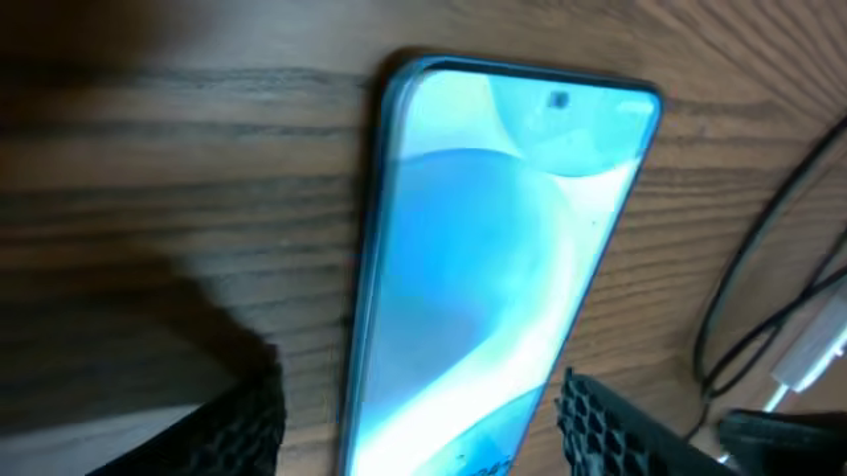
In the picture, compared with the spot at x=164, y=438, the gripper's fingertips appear higher.
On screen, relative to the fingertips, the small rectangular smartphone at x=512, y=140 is higher.
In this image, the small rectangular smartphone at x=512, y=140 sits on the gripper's right.
